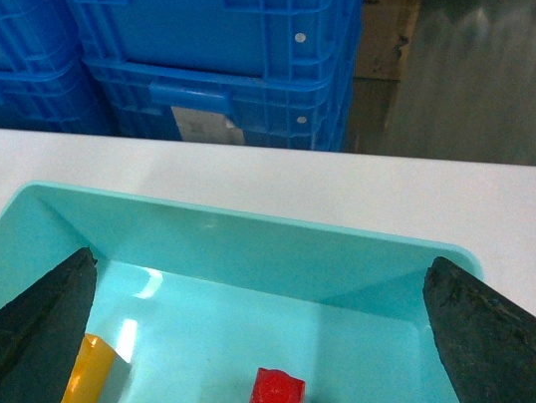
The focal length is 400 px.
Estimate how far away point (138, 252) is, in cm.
33.8
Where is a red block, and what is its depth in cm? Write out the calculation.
Position in the image: (275, 387)
Edge pixels: (254, 385), (304, 385)
Apparent size = 304 - 254 = 50 px
True size ~ 3.1 cm
Distance from the camera = focal length * true size / apparent size = 400 * 3.1 / 50 = 24.8 cm
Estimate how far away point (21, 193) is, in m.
0.30
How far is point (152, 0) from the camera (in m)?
0.40
